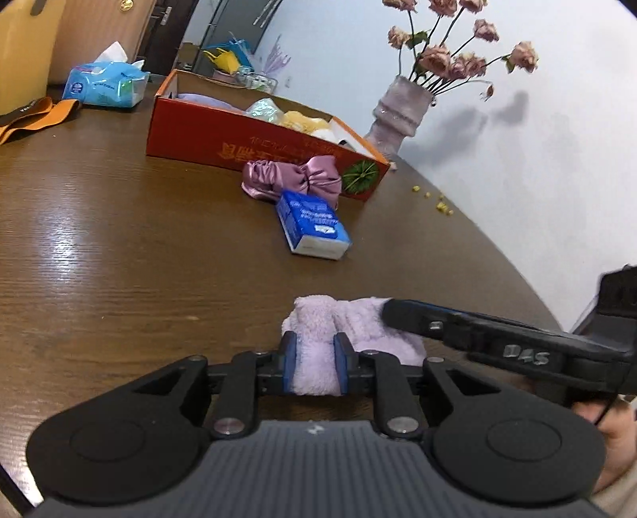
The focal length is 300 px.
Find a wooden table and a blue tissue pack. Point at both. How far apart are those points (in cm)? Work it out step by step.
Wooden table: pixel (120, 239), depth ≈ 18.2 cm
Blue tissue pack: pixel (313, 223), depth ≈ 26.6 cm
Difference across the image ≈ 14.1 cm
Depth difference = 26.6 - 18.2 = 8.4 cm
Straight-line distance = √(difference across the image² + depth difference²) = √(14.1² + 8.4²) = 16.4 cm
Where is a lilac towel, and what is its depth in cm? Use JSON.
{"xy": [319, 351], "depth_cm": 14.0}
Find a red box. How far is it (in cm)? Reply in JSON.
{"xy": [223, 140], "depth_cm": 29.7}
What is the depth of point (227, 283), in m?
0.204
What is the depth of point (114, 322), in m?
0.139
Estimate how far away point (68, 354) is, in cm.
11.0
